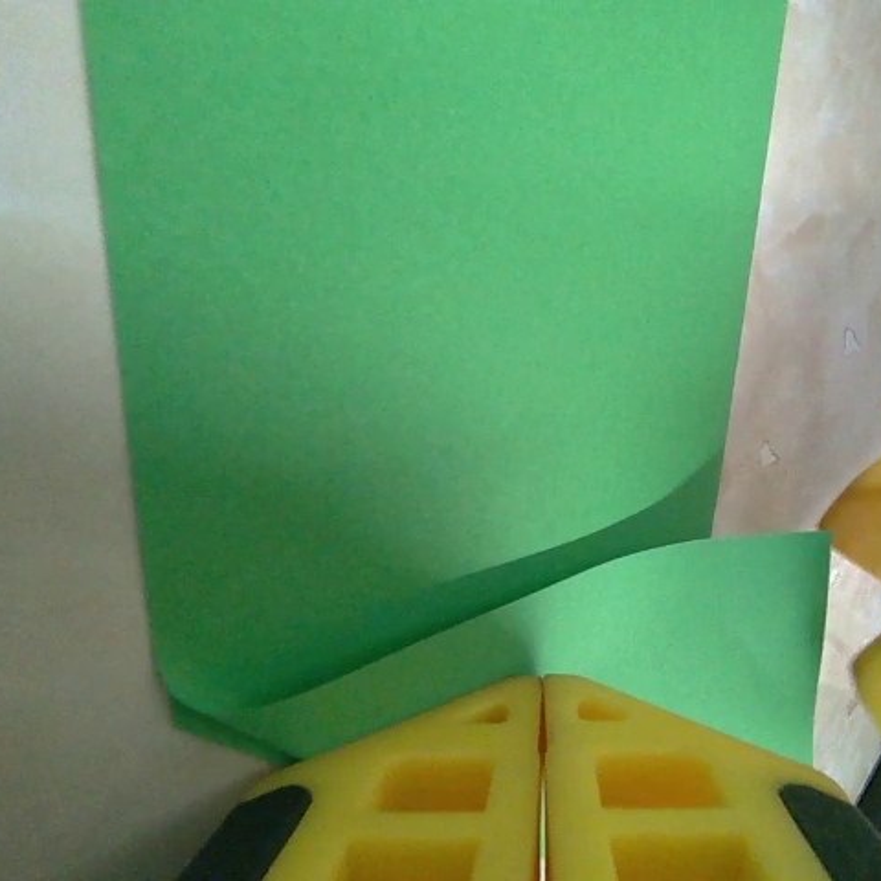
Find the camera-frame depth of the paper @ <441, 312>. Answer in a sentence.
I'd estimate 2.9 inches.
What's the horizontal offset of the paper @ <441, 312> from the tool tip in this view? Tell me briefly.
Probably 0.4 inches left.
